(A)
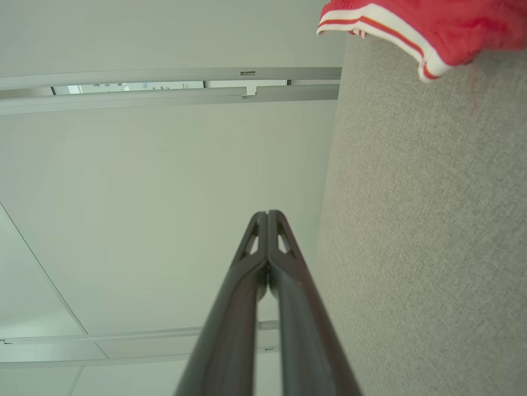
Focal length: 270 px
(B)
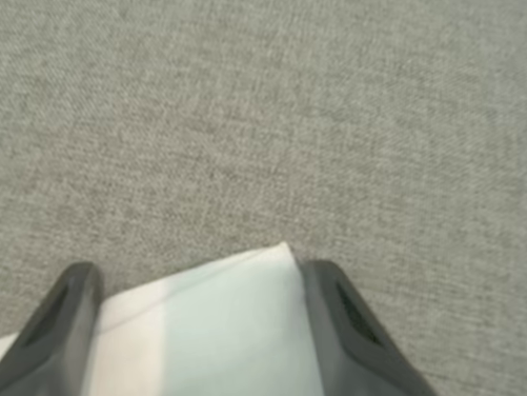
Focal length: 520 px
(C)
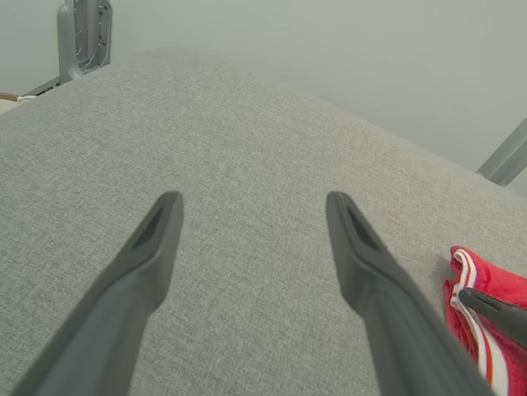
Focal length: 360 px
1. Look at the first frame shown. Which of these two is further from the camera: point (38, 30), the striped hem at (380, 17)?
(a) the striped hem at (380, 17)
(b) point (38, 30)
(b) point (38, 30)
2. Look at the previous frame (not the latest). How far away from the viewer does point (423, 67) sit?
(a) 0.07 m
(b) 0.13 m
(b) 0.13 m
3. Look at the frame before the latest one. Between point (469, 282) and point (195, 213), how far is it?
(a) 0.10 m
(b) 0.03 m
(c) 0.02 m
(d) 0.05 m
(d) 0.05 m
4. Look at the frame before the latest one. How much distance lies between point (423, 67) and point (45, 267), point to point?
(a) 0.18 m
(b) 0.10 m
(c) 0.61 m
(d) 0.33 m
(b) 0.10 m
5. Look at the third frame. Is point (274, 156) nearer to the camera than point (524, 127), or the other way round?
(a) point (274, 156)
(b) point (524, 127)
(a) point (274, 156)
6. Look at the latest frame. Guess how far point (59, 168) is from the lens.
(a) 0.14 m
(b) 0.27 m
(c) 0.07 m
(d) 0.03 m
(b) 0.27 m
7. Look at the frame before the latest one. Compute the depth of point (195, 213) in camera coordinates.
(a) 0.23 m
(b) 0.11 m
(b) 0.11 m
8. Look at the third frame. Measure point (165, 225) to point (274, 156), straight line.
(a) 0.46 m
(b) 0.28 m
(b) 0.28 m
